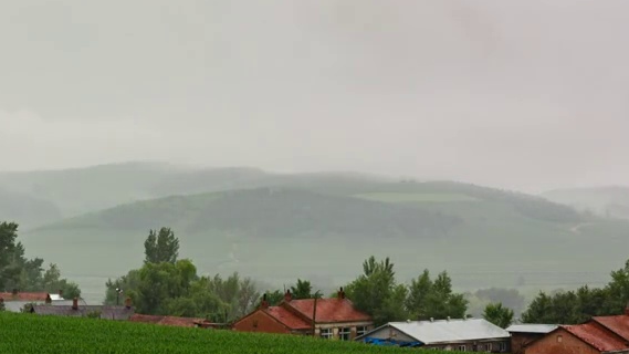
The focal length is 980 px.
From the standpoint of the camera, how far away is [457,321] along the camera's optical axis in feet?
257

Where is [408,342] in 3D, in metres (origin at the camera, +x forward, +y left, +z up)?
(68.68, -6.33, -11.35)

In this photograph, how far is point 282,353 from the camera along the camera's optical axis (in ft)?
143

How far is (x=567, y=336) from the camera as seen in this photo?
65109 mm

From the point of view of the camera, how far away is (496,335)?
7391 cm

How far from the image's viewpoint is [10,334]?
42.9 meters

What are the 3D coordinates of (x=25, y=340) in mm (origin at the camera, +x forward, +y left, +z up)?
(41207, 12369, -7025)

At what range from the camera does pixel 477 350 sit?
73690 mm

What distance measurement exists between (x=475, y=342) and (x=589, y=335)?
29.2 feet

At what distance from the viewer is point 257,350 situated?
43.9 m

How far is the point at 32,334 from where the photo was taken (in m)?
43.6

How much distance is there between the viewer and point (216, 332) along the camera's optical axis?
52108 millimetres

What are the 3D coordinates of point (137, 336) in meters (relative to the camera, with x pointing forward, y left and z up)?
(46.00, 8.38, -7.58)

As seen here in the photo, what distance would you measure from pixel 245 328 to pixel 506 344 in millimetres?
19257
